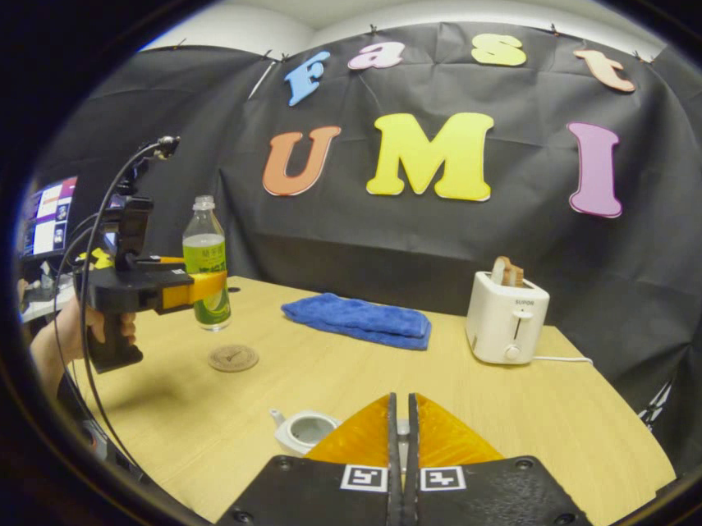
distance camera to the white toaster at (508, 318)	0.383 m.
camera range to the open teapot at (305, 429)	0.209 m.
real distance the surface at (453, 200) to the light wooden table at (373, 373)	0.509 m.
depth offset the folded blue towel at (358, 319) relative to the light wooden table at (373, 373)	0.177 m.
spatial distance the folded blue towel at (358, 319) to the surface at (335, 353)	0.130 m.
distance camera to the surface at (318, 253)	0.827 m.
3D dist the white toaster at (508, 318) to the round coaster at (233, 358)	0.497 m.
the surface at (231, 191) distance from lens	0.965 m.
